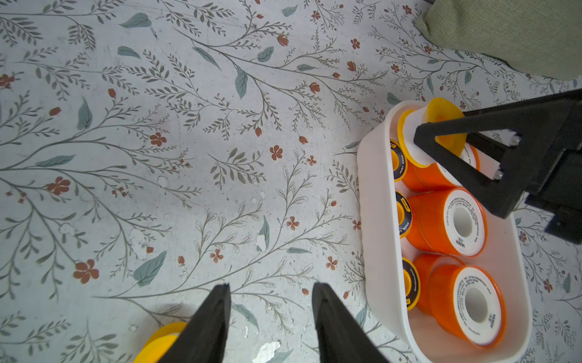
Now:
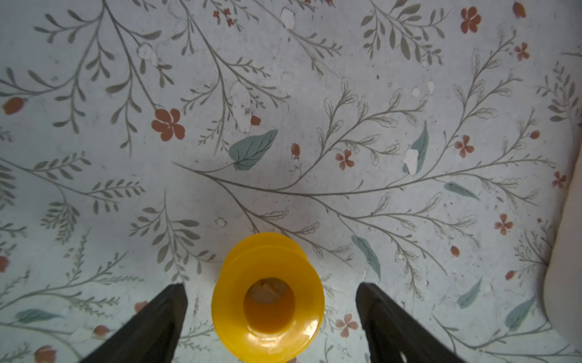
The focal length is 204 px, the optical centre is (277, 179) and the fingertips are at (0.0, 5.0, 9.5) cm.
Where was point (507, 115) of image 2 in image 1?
[314, 197]
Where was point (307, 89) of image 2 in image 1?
[182, 219]
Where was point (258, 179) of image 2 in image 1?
[157, 288]
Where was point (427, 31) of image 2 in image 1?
[252, 165]
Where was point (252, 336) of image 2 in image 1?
out of view
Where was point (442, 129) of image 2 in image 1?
[276, 217]
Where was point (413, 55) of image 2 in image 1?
[246, 180]
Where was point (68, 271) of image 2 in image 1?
out of view
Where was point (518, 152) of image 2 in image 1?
[327, 216]
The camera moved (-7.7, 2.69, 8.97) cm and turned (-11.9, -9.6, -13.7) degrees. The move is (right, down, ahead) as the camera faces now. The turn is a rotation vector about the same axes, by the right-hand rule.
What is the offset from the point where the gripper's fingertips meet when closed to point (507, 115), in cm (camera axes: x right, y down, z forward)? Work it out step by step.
Same point in image 1: (314, 197)
Lens distortion: small
Corrected for the turn = (314, 197) rotated by (11.9, 9.6, 13.7) degrees = (350, 168)
Disparity in x = 350 - 507 = -157 px
Pixels from centre = 350 - 277 = 73 px
Depth = (focal length · move right - pixels from centre · move ahead) / disparity = (204 · (-7.7) - 73 · 8.97) / (-157) = (-1570.8 - 654.81) / (-157) = -2225.61 / (-157) = 14.2 cm
Right of the camera ≈ 16.1 cm
Down from the camera ≈ -4.2 cm
Offset = (right, down, depth) - fingertips = (16.1, -4.2, 14.2) - (0.0, 5.0, 9.5) = (16.1, -9.2, 4.7) cm
Is that point where the fingertips would close? no
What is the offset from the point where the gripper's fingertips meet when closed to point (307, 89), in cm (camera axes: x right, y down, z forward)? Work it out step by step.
Same point in image 1: (182, 219)
Lens distortion: small
Corrected for the turn = (182, 219) rotated by (11.9, 9.6, 13.7) degrees = (220, 157)
Disparity in x = 220 - 307 = -87 px
Pixels from centre = 220 - 277 = -57 px
Depth = (focal length · move right - pixels from centre · move ahead) / disparity = (204 · (-7.7) - (-57) · 8.97) / (-87) = (-1570.8 - (-511.29)) / (-87) = -1059.51 / (-87) = 12.2 cm
Right of the camera ≈ 1.8 cm
Down from the camera ≈ -5.1 cm
Offset = (right, down, depth) - fingertips = (1.8, -5.1, 12.2) - (0.0, 5.0, 9.5) = (1.8, -10.1, 2.7) cm
Is that point where the fingertips would close? no
